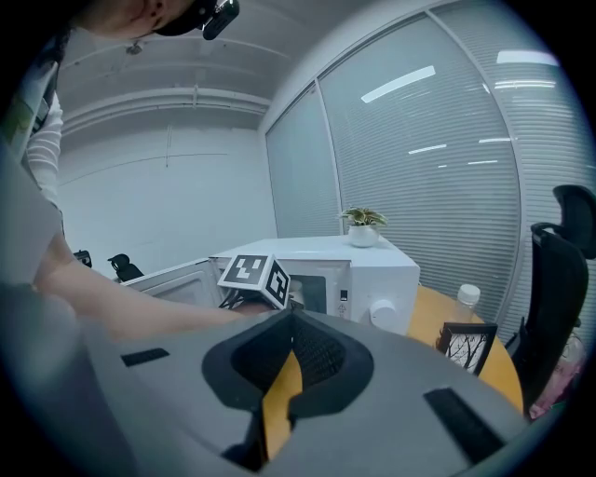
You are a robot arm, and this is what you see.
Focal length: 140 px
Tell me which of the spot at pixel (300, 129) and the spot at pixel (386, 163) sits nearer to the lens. the spot at pixel (386, 163)
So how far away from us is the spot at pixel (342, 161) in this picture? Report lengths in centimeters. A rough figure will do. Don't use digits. ninety-four centimetres
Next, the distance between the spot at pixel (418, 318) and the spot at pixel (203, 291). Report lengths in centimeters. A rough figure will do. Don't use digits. sixty-two centimetres
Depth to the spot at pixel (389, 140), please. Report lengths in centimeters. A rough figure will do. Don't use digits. sixty-four centimetres
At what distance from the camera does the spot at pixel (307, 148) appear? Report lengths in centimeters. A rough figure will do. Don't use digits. one hundred eighteen centimetres
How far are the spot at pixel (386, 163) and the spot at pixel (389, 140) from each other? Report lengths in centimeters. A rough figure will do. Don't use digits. fifteen centimetres
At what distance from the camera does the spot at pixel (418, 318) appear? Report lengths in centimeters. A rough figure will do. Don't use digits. thirty-two centimetres
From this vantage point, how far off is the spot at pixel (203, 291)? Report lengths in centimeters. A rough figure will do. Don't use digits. thirty centimetres
